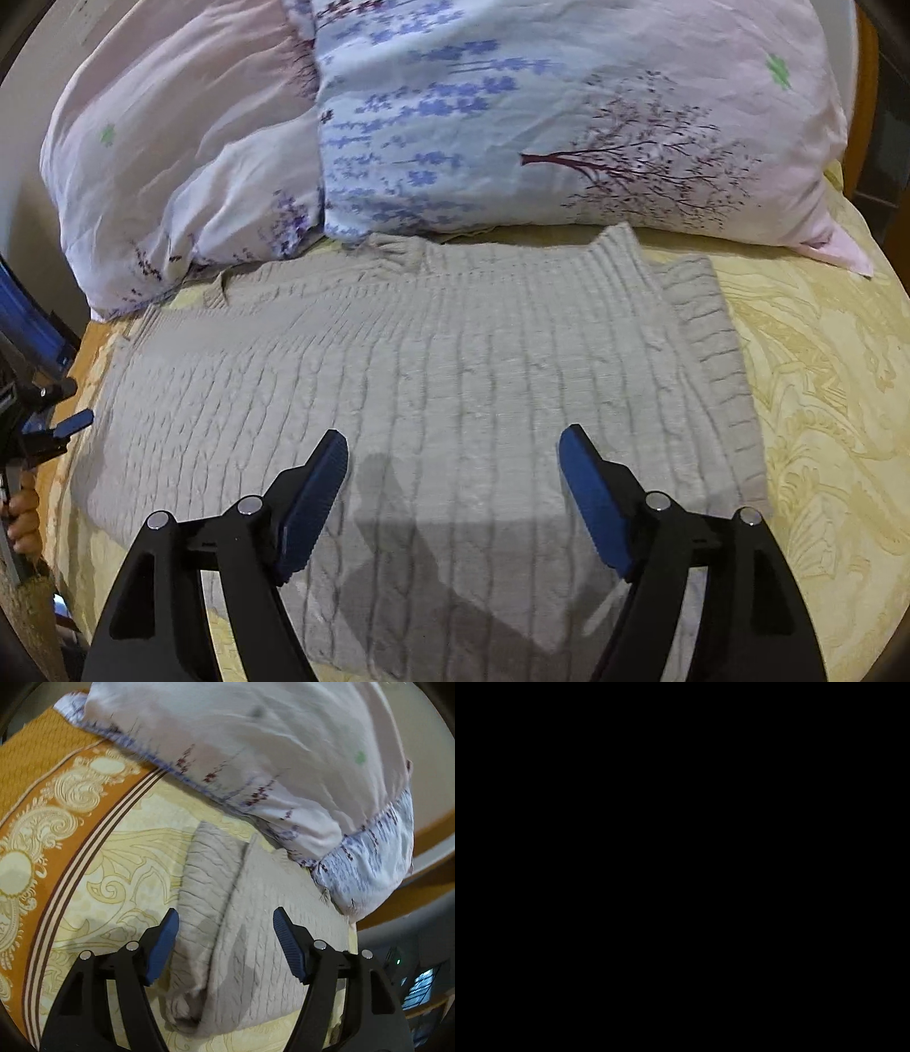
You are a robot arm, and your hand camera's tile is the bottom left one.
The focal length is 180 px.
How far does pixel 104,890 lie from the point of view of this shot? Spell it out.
One hundred eight millimetres.
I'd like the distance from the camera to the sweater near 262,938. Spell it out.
One hundred seventy-eight millimetres.
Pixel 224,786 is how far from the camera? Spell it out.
One hundred ninety-nine millimetres.
